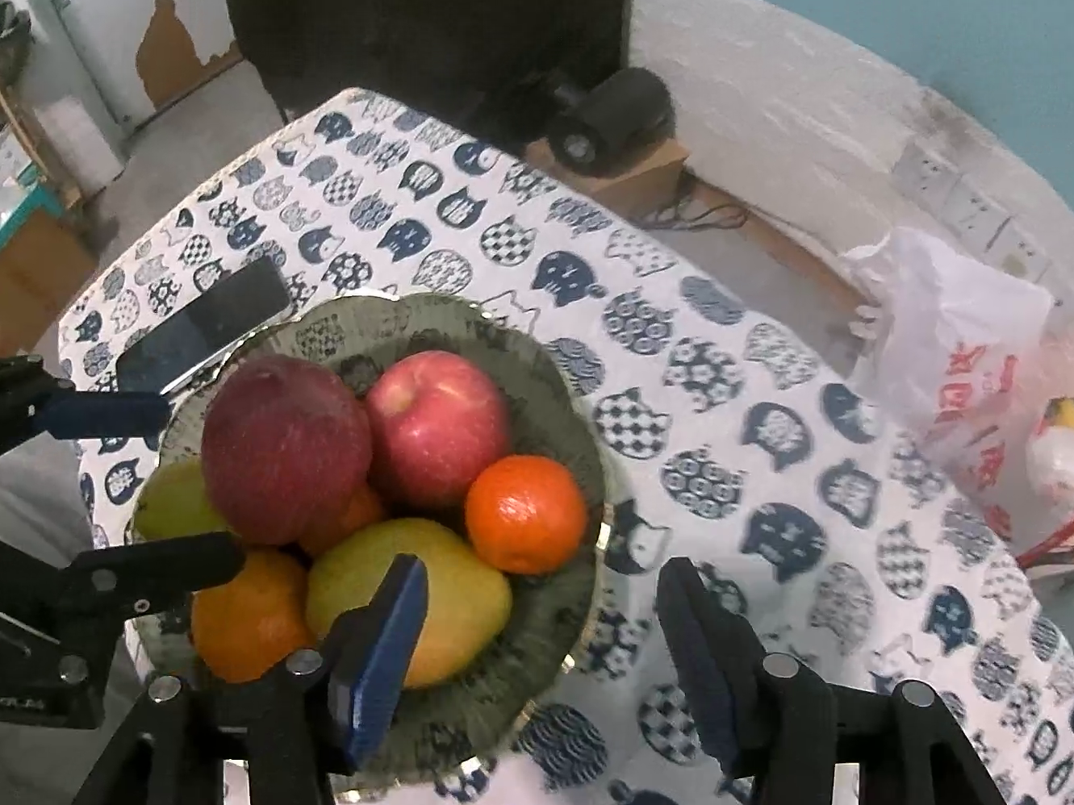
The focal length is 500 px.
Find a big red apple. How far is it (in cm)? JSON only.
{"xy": [438, 419], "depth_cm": 20.2}
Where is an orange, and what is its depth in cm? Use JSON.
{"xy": [523, 509], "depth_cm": 18.4}
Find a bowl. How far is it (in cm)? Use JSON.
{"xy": [447, 724], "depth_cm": 19.8}
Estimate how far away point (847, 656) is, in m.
0.189
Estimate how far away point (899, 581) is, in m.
0.199
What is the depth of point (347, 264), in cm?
32.8
